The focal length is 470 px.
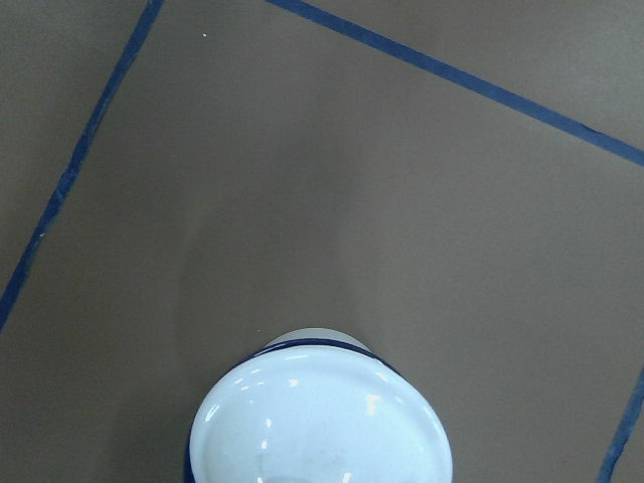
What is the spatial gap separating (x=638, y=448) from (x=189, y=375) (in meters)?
0.296

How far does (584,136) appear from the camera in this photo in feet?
1.024

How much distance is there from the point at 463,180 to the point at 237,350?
187mm

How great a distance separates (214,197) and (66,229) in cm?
10.0

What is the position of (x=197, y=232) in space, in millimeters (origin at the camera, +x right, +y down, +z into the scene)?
(-82, -7, 309)

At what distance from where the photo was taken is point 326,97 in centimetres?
31.5

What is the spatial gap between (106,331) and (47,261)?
61mm

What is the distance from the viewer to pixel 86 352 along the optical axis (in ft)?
1.001

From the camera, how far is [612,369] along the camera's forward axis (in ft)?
1.000

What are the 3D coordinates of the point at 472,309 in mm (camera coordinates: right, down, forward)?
(99, 43, 307)

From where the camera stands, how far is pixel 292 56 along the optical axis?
0.316 m

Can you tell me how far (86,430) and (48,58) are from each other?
25.0 centimetres

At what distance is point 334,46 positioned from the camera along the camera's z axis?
0.316 metres

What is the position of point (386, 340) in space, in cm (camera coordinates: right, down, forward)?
(4.2, 6.4, 30.6)

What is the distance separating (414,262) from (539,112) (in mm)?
132

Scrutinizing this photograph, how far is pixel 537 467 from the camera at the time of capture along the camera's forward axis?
302 millimetres

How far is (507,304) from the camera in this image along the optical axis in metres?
0.307

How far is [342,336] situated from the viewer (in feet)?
0.987
